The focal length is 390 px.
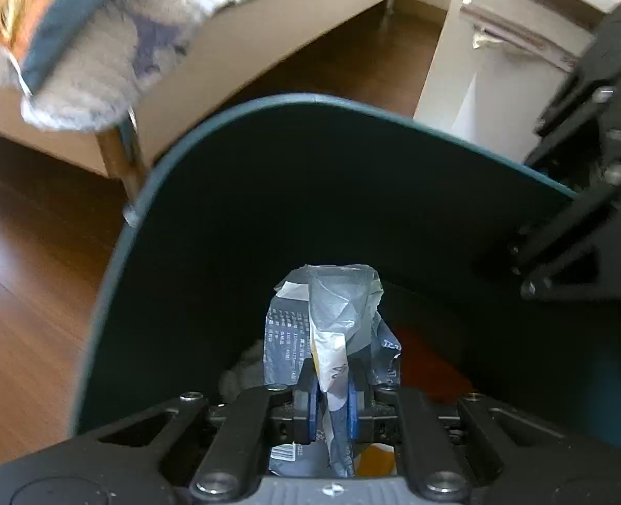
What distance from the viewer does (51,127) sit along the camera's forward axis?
227 millimetres

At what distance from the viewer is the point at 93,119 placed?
9.65 inches

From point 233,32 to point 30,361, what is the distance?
44.1cm

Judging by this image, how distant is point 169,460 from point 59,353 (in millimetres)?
428

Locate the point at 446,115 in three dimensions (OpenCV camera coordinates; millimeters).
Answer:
(195, -201, 521)

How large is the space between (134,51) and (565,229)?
0.30m

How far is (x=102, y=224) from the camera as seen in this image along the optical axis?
1.716ft

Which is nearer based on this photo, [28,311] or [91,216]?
[28,311]

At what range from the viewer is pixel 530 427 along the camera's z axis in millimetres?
71

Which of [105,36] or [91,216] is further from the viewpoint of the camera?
[91,216]

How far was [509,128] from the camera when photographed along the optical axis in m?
0.39

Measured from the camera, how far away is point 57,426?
326 millimetres

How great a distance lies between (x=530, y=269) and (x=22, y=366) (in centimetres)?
51.0

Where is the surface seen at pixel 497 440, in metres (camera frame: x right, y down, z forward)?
(0.038, 0.038, 0.066)

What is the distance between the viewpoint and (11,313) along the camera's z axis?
0.41 meters

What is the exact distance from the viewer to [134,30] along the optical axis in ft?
0.81

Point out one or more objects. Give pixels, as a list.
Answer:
- crumpled plastic wrapper (331, 313)

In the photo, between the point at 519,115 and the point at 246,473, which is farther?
the point at 519,115
